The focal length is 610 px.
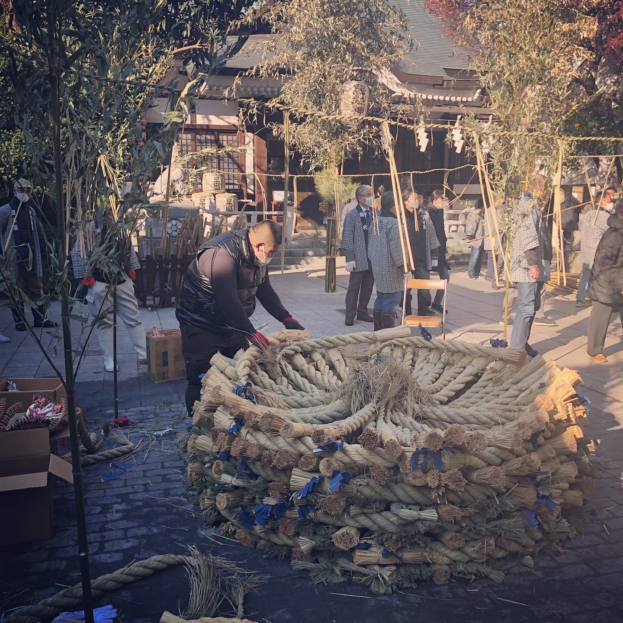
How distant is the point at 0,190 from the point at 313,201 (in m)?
14.5

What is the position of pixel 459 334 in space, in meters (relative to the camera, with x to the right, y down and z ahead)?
(2.00, 0.31, 8.19)

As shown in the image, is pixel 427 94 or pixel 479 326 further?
pixel 427 94

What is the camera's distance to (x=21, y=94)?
246 cm

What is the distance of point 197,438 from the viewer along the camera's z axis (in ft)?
12.7

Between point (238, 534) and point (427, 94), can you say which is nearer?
point (238, 534)

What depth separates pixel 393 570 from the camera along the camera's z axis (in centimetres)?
304

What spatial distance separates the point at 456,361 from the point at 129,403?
3023 mm

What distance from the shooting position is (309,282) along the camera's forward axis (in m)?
12.3

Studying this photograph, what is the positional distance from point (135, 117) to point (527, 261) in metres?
4.57

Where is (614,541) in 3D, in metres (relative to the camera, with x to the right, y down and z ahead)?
(1.71, 1.30, 3.42)

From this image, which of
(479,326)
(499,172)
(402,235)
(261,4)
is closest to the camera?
(499,172)

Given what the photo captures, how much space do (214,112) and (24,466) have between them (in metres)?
13.9

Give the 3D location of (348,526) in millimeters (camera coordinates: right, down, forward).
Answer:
(189, 1100, 3092)

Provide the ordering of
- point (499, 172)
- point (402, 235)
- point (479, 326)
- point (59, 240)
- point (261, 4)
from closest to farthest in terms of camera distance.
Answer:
1. point (59, 240)
2. point (499, 172)
3. point (402, 235)
4. point (479, 326)
5. point (261, 4)

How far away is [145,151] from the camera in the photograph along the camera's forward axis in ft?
8.84

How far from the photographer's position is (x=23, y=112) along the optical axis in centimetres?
260

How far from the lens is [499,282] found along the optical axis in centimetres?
1180

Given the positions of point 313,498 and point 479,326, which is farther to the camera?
point 479,326

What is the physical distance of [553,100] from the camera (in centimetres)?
802

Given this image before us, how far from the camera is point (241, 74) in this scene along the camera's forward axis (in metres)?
14.6

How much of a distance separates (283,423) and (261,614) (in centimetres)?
94

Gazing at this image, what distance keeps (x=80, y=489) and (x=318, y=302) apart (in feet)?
25.6
